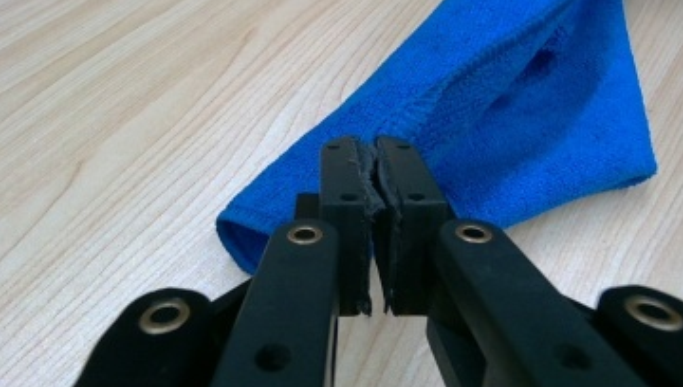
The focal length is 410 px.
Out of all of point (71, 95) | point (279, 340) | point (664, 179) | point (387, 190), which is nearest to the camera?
point (279, 340)

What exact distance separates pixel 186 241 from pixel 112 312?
0.036 metres

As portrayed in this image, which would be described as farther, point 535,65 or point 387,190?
point 535,65

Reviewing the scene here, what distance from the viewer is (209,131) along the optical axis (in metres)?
0.193

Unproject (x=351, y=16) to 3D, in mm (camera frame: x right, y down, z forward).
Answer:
(6, -103, 236)

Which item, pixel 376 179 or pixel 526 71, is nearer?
pixel 376 179

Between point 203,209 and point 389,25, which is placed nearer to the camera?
point 203,209

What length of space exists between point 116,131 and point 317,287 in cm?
17.2

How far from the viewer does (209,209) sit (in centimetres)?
17.2

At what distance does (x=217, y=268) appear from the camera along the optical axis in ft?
0.522

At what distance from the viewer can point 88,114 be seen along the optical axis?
19.9 centimetres

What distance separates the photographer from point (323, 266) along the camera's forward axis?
68 millimetres

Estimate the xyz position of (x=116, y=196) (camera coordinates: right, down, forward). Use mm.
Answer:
(-97, 1, 176)

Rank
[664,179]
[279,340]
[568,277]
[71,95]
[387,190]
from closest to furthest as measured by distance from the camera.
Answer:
[279,340]
[387,190]
[568,277]
[664,179]
[71,95]

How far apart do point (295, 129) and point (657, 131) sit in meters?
0.170

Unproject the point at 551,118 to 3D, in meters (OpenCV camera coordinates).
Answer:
(0.097, -0.035, 0.191)

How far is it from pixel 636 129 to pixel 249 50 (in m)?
0.192

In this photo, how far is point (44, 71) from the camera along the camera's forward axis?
21.5 centimetres

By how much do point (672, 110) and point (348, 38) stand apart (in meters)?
0.166

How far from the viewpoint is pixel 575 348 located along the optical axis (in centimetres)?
5.2

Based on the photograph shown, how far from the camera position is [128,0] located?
9.66 inches

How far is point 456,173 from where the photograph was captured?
177 millimetres

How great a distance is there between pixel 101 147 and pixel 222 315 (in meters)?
0.157
